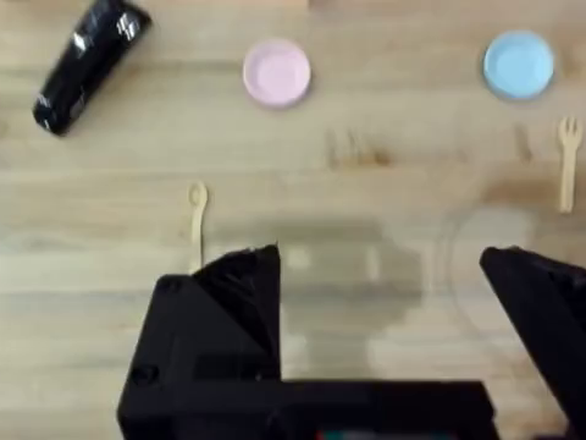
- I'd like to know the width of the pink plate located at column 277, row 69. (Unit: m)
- It measures about 0.08 m.
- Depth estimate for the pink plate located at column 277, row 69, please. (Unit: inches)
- I'd estimate 21 in.
